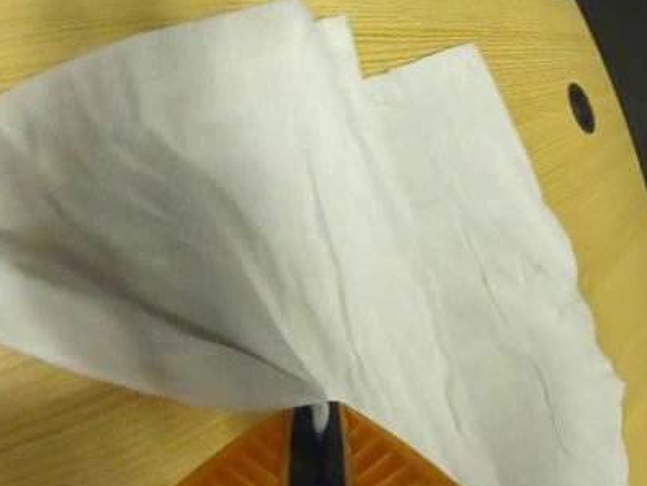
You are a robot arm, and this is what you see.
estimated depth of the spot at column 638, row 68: 461 millimeters
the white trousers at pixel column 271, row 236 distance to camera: 209 millimeters
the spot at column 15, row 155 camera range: 156 millimeters
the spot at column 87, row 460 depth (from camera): 161 millimeters
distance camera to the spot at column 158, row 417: 178 millimeters
